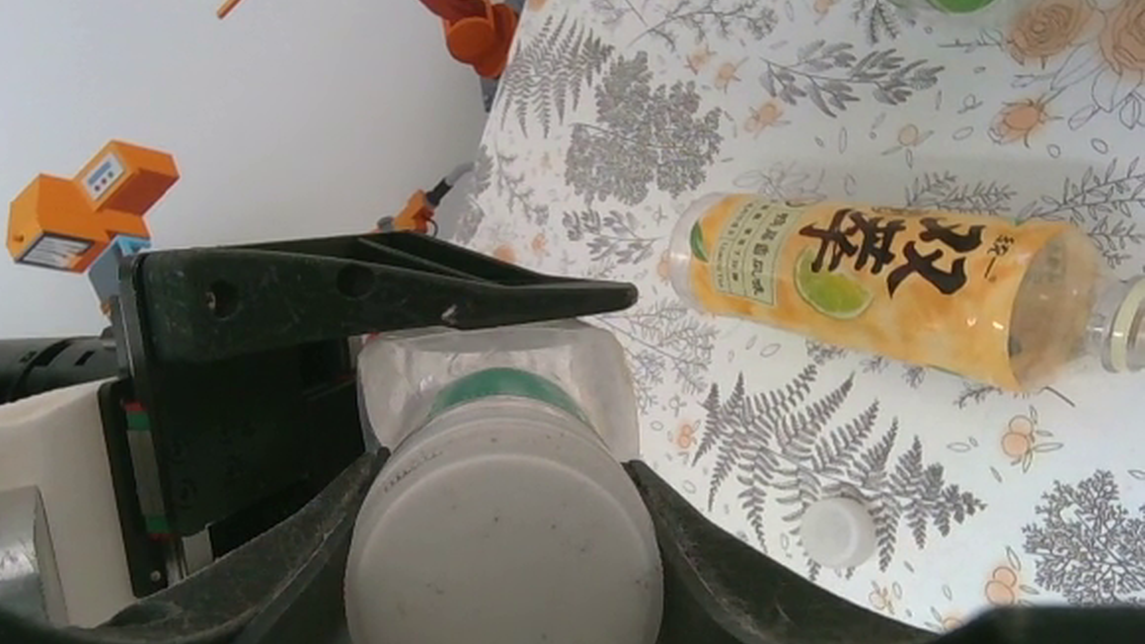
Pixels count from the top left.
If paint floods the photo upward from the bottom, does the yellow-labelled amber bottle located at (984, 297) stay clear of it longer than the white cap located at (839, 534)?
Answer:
yes
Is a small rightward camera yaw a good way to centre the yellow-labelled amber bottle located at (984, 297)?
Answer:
yes
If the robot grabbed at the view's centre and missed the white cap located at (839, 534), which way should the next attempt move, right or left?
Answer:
right
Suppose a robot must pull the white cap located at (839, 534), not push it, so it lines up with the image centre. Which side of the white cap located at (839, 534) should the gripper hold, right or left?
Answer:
left
